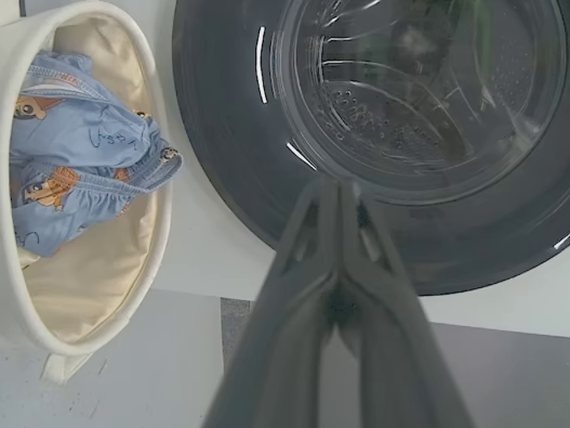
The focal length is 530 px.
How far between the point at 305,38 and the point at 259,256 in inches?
10.27

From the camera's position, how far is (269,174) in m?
0.585

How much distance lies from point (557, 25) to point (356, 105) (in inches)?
8.76

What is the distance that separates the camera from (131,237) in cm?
61.5

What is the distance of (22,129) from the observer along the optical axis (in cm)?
45.4

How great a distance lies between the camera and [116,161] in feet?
1.638

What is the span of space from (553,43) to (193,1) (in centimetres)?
36.0

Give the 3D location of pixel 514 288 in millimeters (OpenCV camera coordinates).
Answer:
(262, 87, 605)

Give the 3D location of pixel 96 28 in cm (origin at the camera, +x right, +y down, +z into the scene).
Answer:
(-18.2, -17.8, 52.2)

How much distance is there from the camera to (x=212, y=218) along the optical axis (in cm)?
65.8

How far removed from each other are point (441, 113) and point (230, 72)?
8.93 inches

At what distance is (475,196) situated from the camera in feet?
1.801

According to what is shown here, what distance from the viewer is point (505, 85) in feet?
1.708

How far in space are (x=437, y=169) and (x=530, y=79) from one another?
0.442 ft

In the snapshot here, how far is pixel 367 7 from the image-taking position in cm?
54.2

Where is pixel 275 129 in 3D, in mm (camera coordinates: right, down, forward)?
(-11, -91, 581)

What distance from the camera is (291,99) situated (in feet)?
1.910

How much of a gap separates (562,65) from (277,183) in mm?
319
